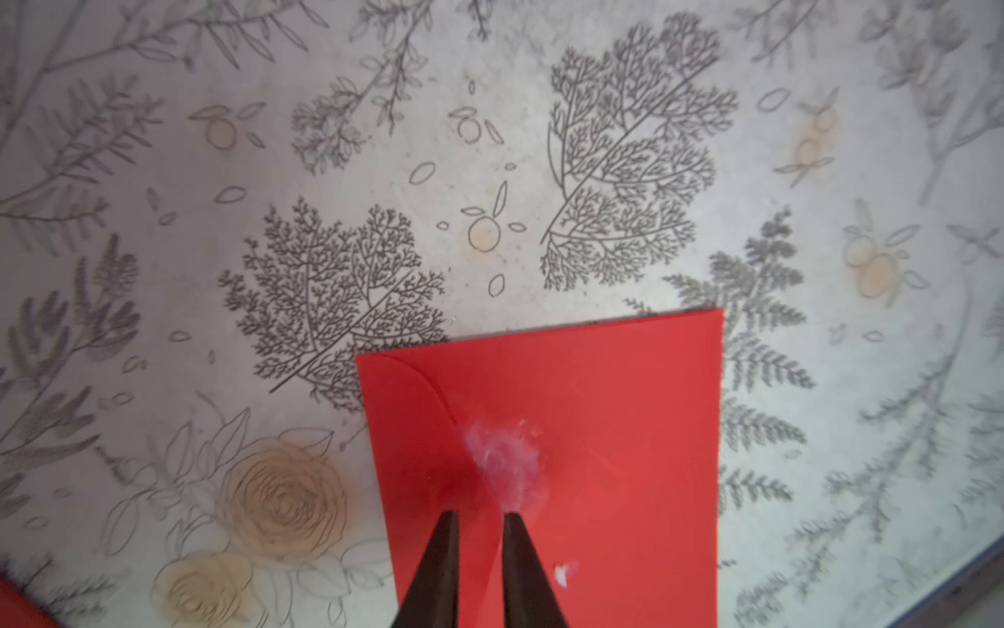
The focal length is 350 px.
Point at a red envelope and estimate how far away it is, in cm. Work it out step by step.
Location: (562, 426)
Opposite edges: (383, 505), (716, 468)
Size in the image = sqrt((716 - 383)**2 + (505 - 468)**2) = 335 px
Physical size ~ 10.6 cm
Distance from the camera = focal length * physical size / size in the image = 350 * 10.6 / 335 = 11.1 cm
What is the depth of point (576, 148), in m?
0.094
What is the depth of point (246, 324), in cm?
9.6
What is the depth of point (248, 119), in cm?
8.8
